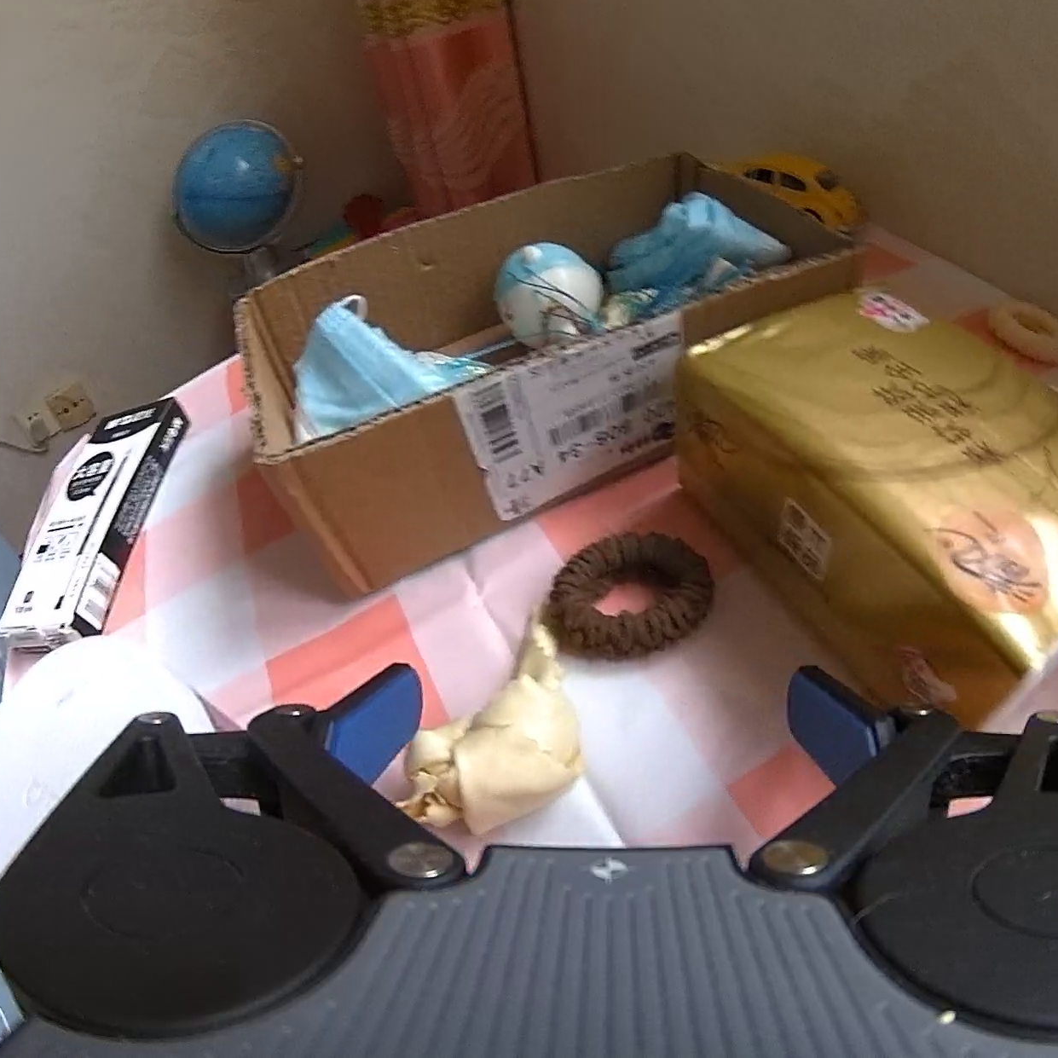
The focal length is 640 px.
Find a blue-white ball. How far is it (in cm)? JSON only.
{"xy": [549, 288], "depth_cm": 24.8}
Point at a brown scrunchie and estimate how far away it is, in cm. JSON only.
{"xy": [632, 596], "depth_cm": 19.9}
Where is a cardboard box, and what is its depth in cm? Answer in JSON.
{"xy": [410, 479], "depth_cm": 18.3}
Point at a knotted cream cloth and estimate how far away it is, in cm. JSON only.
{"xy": [503, 760], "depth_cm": 14.0}
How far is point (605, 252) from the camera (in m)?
0.307
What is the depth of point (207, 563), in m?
0.233
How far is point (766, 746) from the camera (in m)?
0.163
